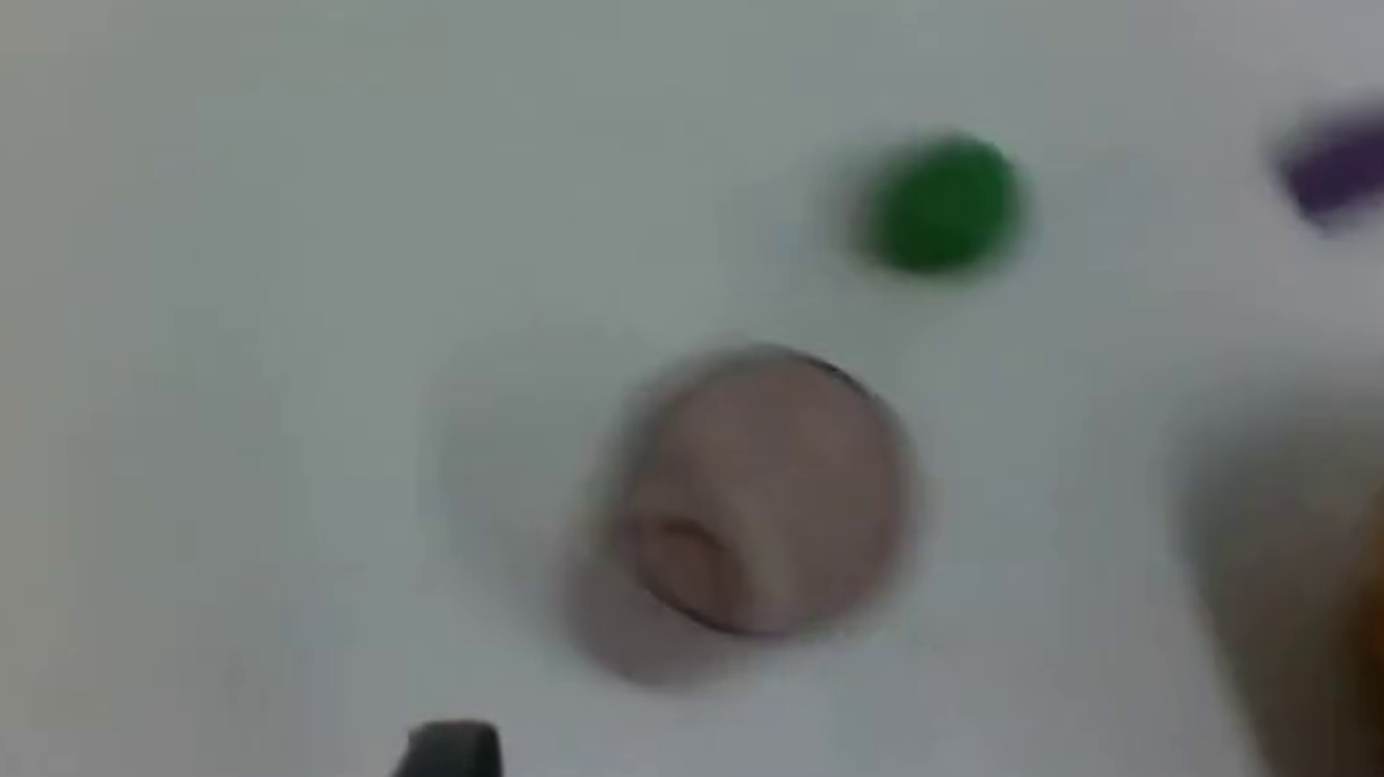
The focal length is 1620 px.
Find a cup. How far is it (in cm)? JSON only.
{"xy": [743, 523], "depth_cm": 35.8}
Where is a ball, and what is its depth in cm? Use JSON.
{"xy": [939, 202], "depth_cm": 47.3}
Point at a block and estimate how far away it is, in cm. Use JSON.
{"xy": [1334, 157], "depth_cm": 53.6}
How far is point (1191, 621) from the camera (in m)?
0.467
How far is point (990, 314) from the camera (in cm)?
50.0
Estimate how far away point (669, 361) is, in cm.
47.7
